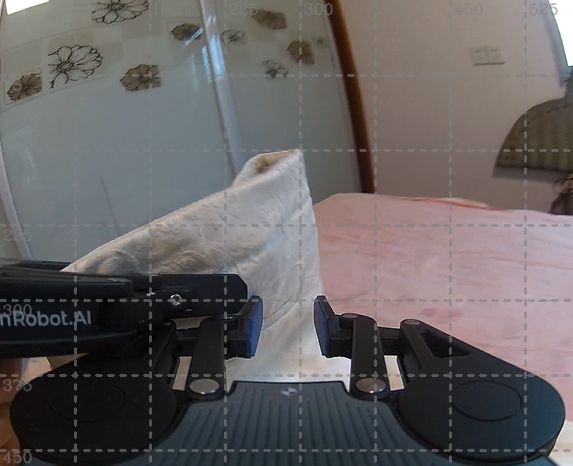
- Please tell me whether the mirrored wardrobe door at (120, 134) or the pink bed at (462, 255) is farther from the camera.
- The mirrored wardrobe door, by depth.
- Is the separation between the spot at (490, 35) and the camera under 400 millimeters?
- No.
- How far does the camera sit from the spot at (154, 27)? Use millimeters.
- The spot at (154, 27) sits about 692 millimeters away.
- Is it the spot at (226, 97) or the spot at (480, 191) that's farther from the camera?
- The spot at (480, 191) is deeper.
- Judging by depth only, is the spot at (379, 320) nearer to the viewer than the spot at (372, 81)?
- Yes.
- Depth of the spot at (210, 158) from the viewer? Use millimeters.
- I'd say 921 millimeters.
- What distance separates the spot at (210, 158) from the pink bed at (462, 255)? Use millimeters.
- I get 807 millimeters.
